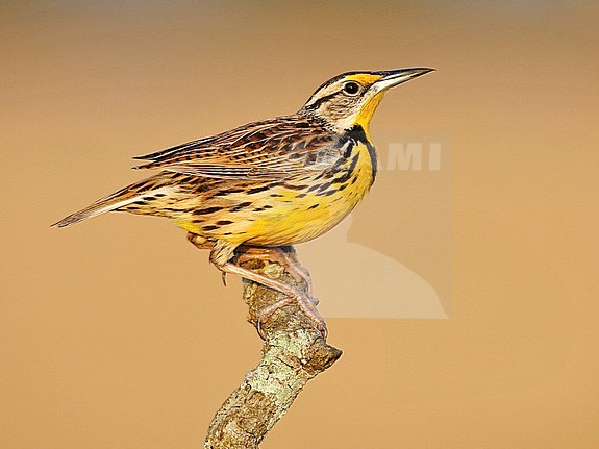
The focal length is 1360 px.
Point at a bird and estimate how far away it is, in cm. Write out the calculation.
Pixel: (268, 177)
Opposite edges: (52, 224), (430, 71)
Span in pixels = √((430 - 52)² + (224 - 71)²) = 408 px
Real span ≈ 22.8 cm
Depth = focal length × real span / span in pixels = 1360 × 22.8 / 408 = 76.0 cm
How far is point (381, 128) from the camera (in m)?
0.839
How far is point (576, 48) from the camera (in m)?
0.914
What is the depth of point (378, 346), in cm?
90.8
